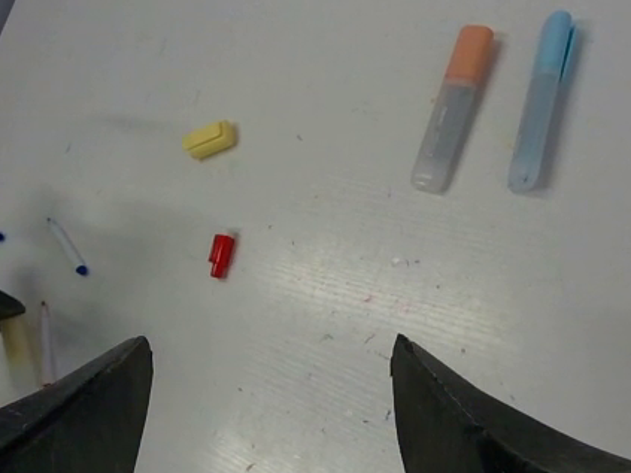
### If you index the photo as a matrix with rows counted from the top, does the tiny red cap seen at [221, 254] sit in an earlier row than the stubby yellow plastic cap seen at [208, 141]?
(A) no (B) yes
(A)

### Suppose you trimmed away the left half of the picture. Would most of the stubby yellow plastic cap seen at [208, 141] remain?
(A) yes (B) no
(B)

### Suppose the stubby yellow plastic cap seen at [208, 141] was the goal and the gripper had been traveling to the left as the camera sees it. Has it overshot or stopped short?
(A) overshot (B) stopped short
(B)

